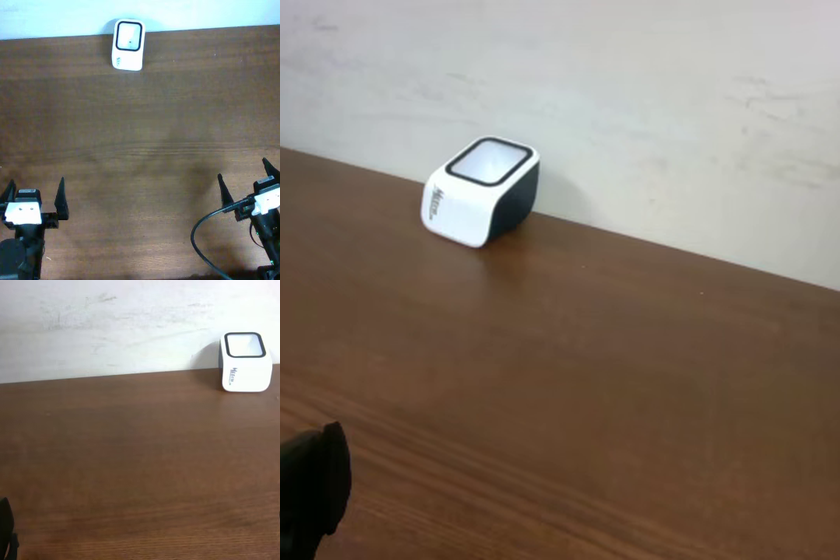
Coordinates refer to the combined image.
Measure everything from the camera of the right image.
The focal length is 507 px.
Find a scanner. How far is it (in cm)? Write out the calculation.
Location: (483, 190)
Edges: (430, 177), (532, 205)
Apparent size = sqrt((532 - 430)**2 + (205 - 177)**2) = 106 px
Real size ~ 12.1 cm
Distance = focal length * real size / apparent size = 507 * 12.1 / 106 = 57.9 cm
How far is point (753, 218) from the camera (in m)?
0.598
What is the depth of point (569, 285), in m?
0.510
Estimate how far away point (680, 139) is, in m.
0.581
